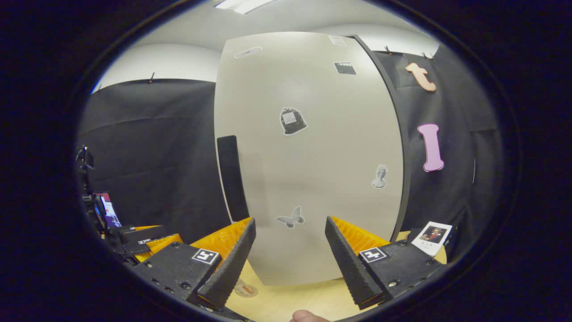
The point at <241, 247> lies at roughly 9cm from the camera.
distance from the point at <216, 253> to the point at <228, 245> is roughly 2cm
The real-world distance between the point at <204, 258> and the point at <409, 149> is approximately 37cm.
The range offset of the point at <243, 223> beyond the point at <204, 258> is 7cm.
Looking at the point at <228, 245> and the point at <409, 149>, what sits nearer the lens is the point at <228, 245>.
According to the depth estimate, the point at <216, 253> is 7cm from the camera.
